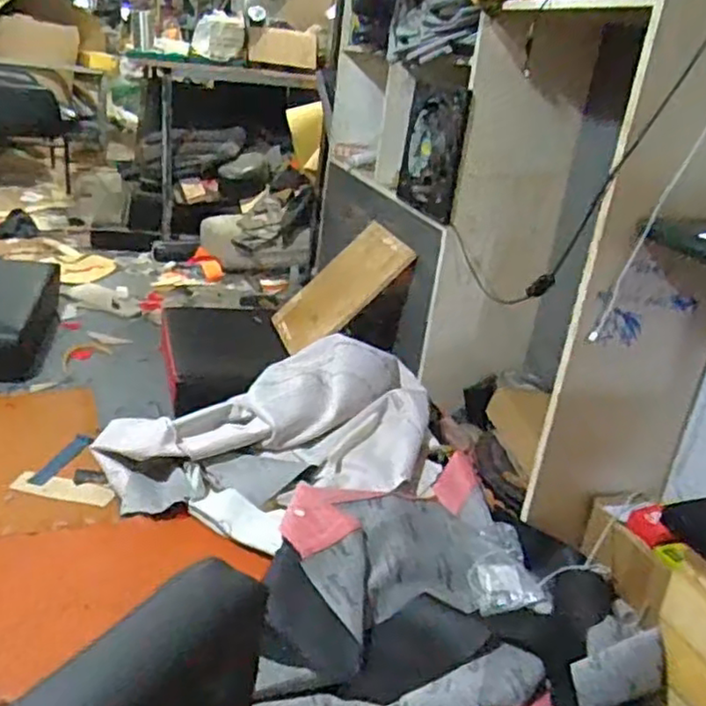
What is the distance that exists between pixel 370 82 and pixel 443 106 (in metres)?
0.724

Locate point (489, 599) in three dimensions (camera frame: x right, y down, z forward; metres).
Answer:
(0.228, 0.412, 1.184)

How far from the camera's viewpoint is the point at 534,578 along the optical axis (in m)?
1.211

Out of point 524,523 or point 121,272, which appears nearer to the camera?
point 524,523

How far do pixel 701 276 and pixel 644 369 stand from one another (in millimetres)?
181

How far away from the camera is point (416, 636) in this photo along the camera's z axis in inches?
43.97

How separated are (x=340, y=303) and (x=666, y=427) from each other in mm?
801

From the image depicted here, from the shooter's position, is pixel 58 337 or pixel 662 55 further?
pixel 58 337

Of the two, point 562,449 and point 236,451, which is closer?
point 562,449

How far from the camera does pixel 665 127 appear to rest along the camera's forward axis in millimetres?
1012

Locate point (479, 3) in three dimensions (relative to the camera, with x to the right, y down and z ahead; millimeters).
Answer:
(251, -693, 1341)

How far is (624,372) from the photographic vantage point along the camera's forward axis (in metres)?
1.213

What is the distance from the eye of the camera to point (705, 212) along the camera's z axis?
1186mm

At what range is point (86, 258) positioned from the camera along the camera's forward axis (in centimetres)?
257.9

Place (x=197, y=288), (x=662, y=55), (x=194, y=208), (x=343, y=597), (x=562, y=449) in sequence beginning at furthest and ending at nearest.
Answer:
(x=194, y=208) > (x=197, y=288) > (x=562, y=449) > (x=343, y=597) > (x=662, y=55)

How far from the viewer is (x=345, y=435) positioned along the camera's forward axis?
1.480m

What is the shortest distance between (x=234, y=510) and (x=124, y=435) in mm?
282

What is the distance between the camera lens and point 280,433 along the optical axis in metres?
1.445

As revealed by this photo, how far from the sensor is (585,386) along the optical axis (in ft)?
3.984

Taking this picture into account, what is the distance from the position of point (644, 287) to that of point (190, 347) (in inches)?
50.05

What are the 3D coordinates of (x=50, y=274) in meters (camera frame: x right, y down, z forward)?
(-0.942, -0.244, 2.082)

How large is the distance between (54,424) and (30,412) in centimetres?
8.4

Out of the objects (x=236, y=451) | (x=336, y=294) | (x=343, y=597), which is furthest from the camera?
(x=336, y=294)
